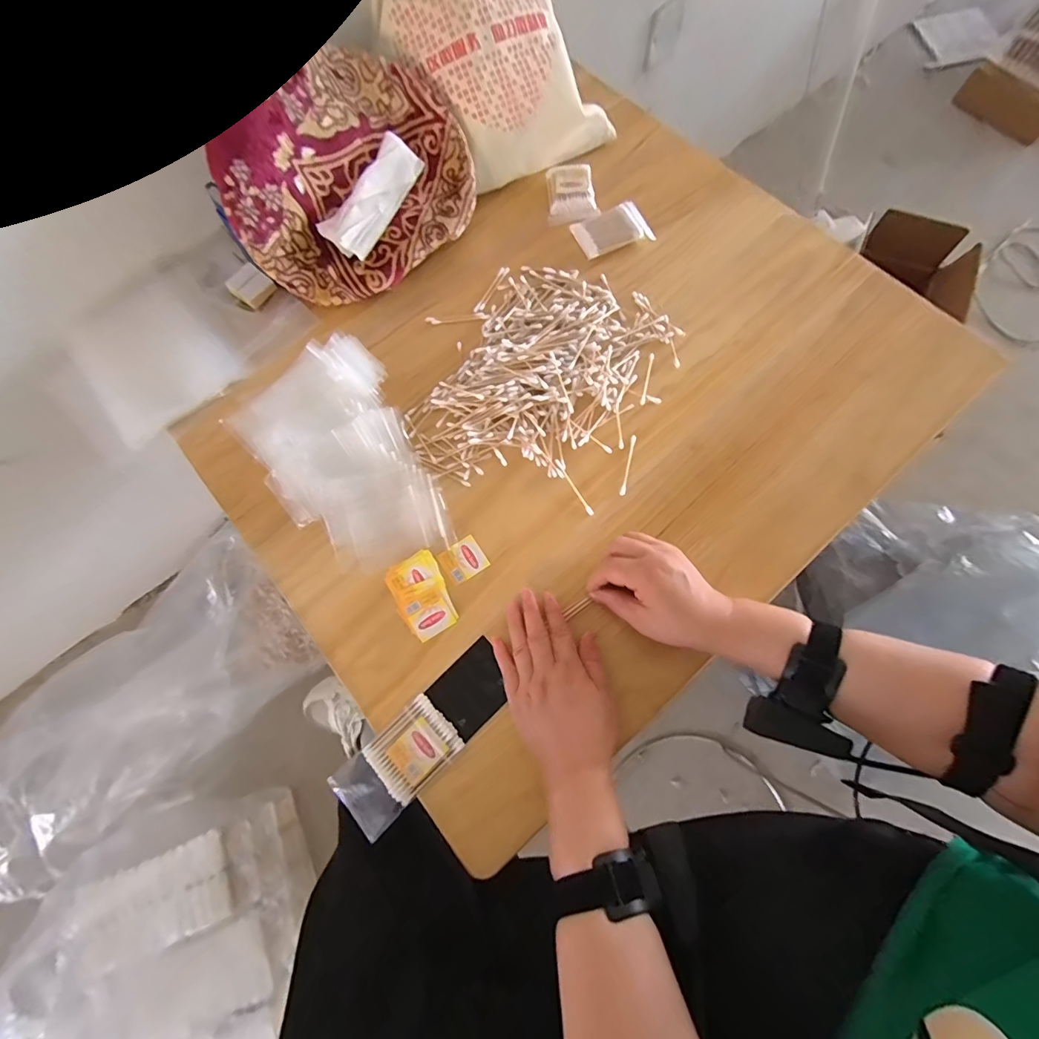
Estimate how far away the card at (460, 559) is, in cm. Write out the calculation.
Opposite edges: (445, 574), (481, 548)
Real span ≈ 4.6 cm
Span in the image = √((481 − 445)² + (574 − 548)²) = 44 px
Focal length ≈ 450 px
Distance from the camera = focal length × real span ÷ span in the image = 450 × 4.6 ÷ 44 = 47.0 cm
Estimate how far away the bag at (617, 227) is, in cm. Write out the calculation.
Opposite edges: (579, 246), (644, 219)
Real span ≈ 8.9 cm
Span in the image = √((644 − 579)² + (246 − 219)²) = 70 px
Distance from the camera = focal length × real span ÷ span in the image = 450 × 8.9 ÷ 70 = 57.2 cm
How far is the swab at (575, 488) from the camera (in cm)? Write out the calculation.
Opposite edges: (556, 460), (591, 516)
Real span ≈ 7.0 cm
Span in the image = √((591 − 556)² + (516 − 460)²) = 66 px
Distance from the camera = focal length × real span ÷ span in the image = 450 × 7.0 ÷ 66 = 47.7 cm
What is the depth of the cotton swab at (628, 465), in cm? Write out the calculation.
Opposite edges: (634, 434), (621, 496)
Real span ≈ 6.8 cm
Span in the image = √((634 − 621)² + (496 − 434)²) = 63 px
Distance from the camera = focal length × real span ÷ span in the image = 450 × 6.8 ÷ 63 = 48.6 cm
